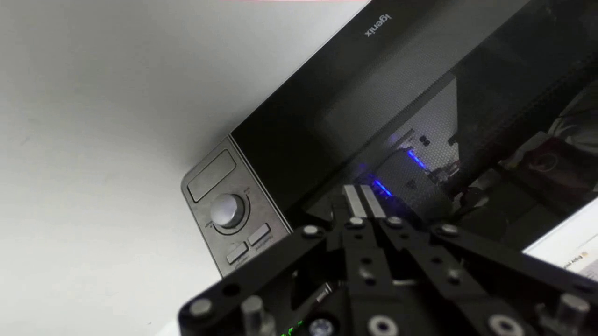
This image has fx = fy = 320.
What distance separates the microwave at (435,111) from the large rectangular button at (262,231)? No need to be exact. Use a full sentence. The large rectangular button at (262,231) lies at a distance from the microwave at (435,111) of about 18cm.
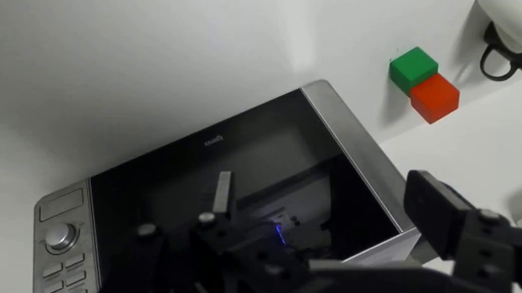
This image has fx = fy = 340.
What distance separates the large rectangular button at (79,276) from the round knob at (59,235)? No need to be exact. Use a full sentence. The round knob at (59,235) lies at a distance from the large rectangular button at (79,276) of about 6cm.
